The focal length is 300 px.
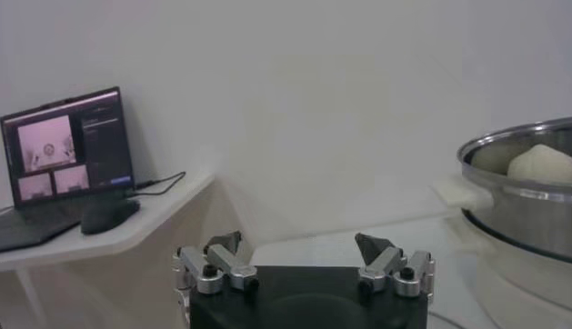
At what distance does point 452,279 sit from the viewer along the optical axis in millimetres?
479

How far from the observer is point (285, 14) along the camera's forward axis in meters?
0.644

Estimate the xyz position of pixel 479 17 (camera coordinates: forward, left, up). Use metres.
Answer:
(0.586, -0.386, 0.292)

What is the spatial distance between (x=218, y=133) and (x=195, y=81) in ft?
0.435

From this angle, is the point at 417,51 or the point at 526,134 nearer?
the point at 526,134

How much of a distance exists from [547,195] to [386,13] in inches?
19.10

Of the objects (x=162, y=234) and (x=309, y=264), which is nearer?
(x=309, y=264)

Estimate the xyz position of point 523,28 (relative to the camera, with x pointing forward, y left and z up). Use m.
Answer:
(0.578, -0.466, 0.267)

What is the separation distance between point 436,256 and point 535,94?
0.390 m

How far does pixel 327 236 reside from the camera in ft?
2.331

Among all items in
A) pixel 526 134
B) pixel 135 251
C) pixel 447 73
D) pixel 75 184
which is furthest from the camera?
pixel 135 251

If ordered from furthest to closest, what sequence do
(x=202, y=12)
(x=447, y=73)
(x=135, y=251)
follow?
(x=135, y=251), (x=202, y=12), (x=447, y=73)

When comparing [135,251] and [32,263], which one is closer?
[32,263]

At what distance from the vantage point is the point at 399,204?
688mm

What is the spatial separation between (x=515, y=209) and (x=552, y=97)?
0.461 metres

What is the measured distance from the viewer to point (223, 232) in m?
0.780

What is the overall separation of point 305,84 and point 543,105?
1.607 feet

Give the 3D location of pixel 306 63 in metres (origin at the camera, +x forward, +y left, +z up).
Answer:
(0.658, -0.044, 0.223)

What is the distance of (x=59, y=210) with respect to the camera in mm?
655

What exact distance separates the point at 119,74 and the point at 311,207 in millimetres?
573

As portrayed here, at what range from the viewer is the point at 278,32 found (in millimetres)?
653

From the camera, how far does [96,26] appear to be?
0.718 metres

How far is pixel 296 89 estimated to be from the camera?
2.212ft
